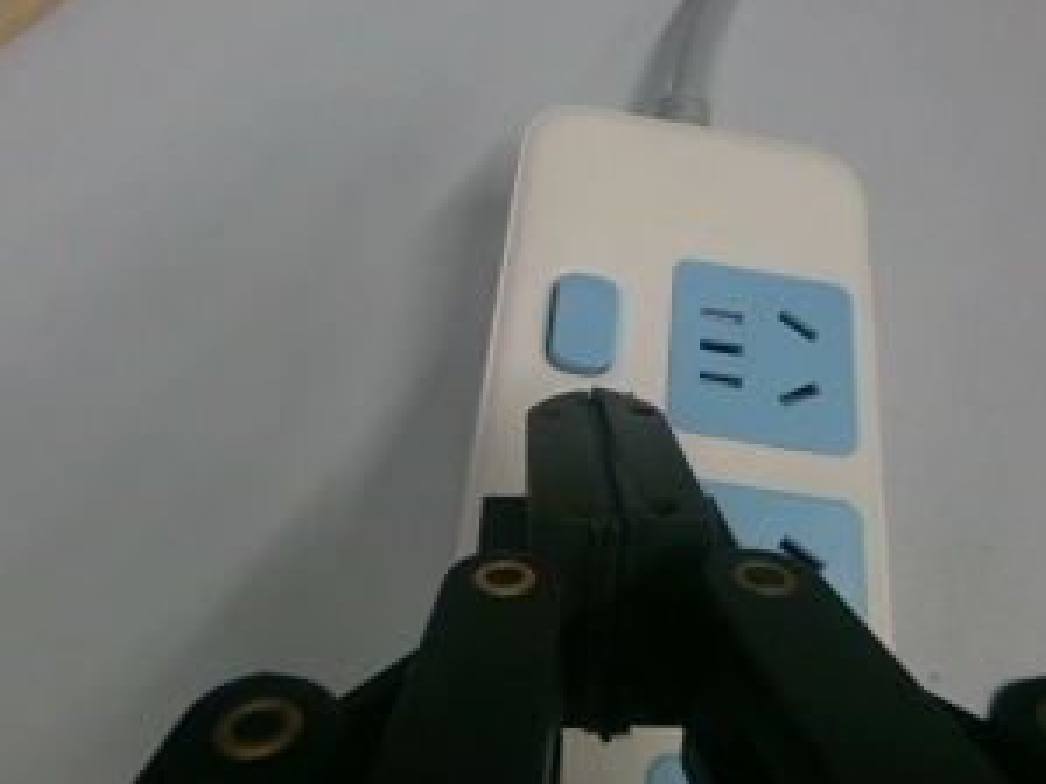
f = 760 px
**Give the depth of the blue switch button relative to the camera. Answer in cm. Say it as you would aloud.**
Thirteen centimetres.

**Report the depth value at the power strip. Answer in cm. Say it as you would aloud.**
Fourteen centimetres.

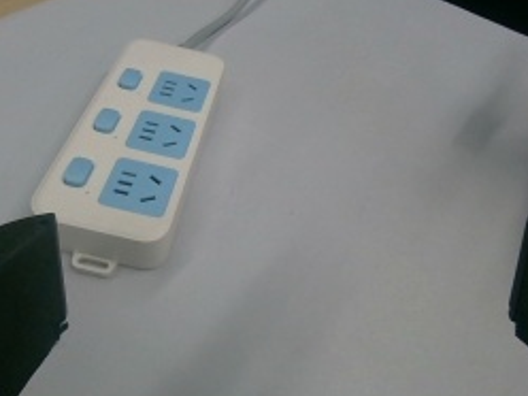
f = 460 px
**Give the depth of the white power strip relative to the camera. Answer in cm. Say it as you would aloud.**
Twenty-four centimetres.

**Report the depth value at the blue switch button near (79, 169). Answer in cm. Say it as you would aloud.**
Twenty-four centimetres.

